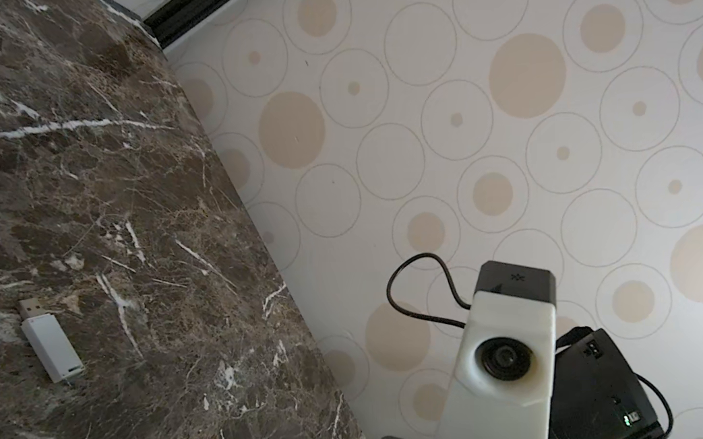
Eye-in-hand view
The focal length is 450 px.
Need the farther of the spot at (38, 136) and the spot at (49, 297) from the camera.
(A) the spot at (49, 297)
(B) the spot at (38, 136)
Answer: (B)
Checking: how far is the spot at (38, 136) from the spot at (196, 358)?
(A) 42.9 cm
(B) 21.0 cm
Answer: (B)
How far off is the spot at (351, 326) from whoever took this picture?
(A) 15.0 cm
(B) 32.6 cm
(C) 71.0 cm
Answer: (C)
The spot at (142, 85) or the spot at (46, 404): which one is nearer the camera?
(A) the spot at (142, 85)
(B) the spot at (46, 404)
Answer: (B)
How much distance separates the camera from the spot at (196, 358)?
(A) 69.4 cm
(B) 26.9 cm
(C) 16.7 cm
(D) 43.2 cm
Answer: (D)
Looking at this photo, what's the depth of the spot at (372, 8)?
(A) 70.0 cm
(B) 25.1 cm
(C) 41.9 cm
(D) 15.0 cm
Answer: (A)
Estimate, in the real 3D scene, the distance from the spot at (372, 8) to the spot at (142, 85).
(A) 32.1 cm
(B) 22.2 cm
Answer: (A)
